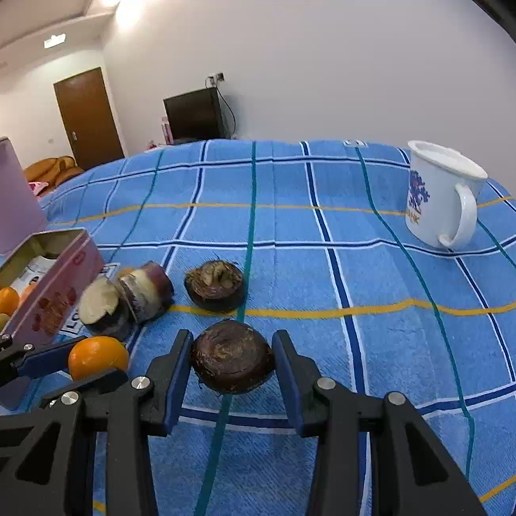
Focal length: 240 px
(1) Which direction, right or left, would the orange at column 92, row 355 need to go to end up on the other side of the dark wrinkled brown fruit at column 231, row 357 as seen by the camera?
A. right
B. left
Solution: A. right
(2) If a finger tracing straight across the picture must touch the orange at column 92, row 355 before the dark wrinkled brown fruit at column 231, row 357, does it start from the right or left?
A. right
B. left
Solution: B. left
(3) First claim: the dark round fruit at column 216, row 287 is closer to the camera than the dark wrinkled brown fruit at column 231, row 357. Second claim: the dark wrinkled brown fruit at column 231, row 357 is closer to the camera than the dark round fruit at column 216, row 287. Which should be rejected, the first claim or the second claim?
A. the first claim
B. the second claim
Solution: A. the first claim
